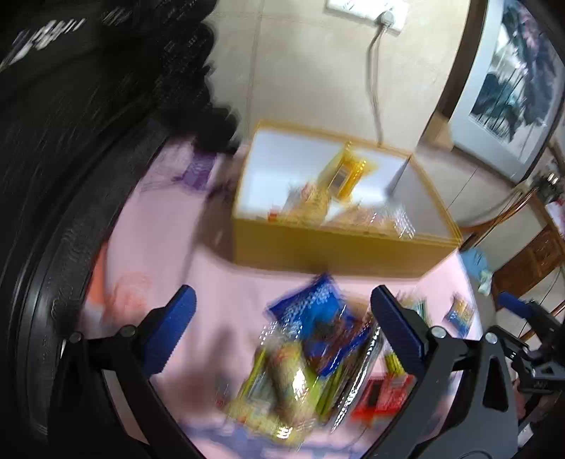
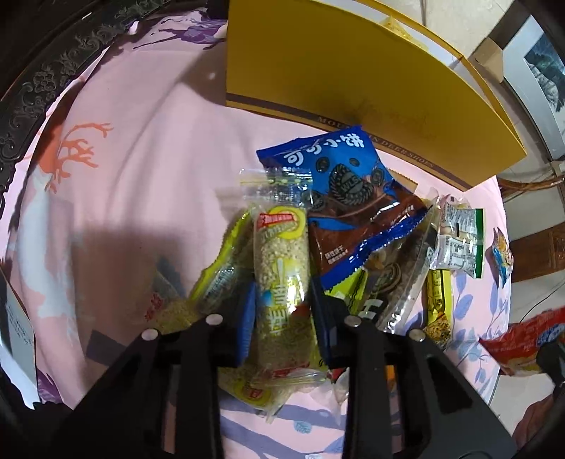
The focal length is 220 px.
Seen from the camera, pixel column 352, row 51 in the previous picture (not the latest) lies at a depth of 34 cm.
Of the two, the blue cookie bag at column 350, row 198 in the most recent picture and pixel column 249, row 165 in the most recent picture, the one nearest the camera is the blue cookie bag at column 350, row 198 in the most recent picture.
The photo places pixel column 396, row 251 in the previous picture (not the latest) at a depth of 25 cm.
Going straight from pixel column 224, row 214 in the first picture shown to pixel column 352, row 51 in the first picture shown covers 44 cm.
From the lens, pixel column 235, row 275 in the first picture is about 30 cm away.
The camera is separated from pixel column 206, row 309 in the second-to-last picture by 26 cm.
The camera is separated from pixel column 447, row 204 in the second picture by 15 cm.
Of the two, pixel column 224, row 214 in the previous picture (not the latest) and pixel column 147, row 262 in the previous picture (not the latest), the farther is pixel column 224, row 214 in the previous picture (not the latest).
